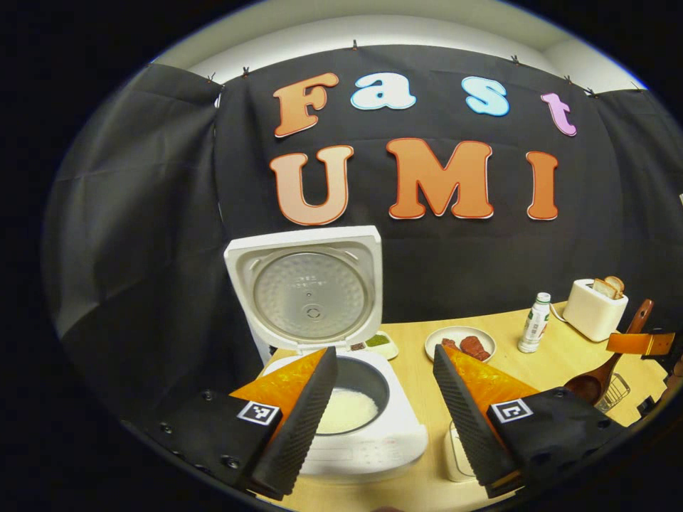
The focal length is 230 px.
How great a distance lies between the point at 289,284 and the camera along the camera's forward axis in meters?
0.369

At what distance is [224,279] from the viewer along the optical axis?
3.083 feet

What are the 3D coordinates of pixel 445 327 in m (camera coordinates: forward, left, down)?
(0.681, -0.345, 0.281)

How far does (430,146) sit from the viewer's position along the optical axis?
0.640m

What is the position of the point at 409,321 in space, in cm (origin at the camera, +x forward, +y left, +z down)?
(83.3, -26.1, 29.8)

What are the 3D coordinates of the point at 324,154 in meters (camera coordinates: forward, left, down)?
(0.761, 0.078, -0.420)

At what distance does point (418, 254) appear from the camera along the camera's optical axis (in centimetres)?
75.5

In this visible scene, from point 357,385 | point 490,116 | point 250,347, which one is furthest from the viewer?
point 250,347

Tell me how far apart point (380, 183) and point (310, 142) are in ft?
1.092

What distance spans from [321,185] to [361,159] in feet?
0.600

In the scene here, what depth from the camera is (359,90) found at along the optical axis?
0.653 meters

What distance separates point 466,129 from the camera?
0.581 m

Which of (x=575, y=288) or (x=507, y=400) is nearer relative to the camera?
(x=507, y=400)

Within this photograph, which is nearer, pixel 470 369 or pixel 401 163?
pixel 470 369

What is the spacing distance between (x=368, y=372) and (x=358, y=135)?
80.4cm

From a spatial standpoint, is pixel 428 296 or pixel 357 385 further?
pixel 428 296

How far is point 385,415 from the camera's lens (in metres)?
0.238

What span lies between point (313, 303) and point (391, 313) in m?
0.538

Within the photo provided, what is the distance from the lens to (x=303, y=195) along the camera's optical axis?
0.840 m

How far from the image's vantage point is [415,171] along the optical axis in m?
0.679

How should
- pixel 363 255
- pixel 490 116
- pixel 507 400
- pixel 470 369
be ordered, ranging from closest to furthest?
pixel 507 400
pixel 470 369
pixel 363 255
pixel 490 116

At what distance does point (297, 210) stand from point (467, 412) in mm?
879

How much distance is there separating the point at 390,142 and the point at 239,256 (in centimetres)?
64.3
